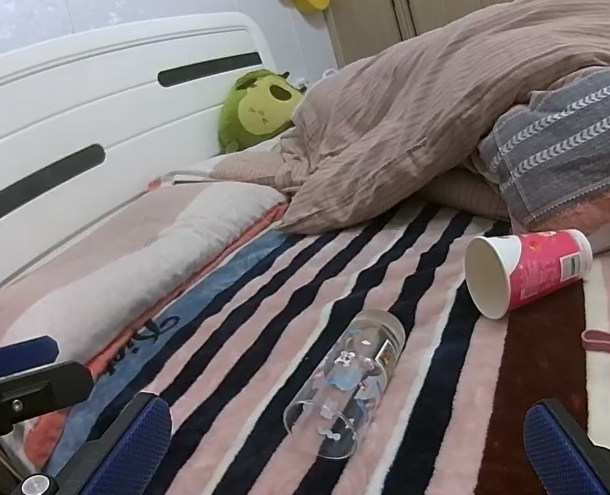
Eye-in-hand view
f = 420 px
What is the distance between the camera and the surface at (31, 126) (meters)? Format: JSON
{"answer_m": 0.824}
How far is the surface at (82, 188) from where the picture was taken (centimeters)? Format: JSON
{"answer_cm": 93.5}
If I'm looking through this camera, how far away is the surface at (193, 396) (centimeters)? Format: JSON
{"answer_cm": 41.2}
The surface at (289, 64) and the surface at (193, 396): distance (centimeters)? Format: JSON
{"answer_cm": 179.2}
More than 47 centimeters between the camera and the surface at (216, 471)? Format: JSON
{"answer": false}
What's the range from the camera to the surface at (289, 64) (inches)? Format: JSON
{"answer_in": 73.9}
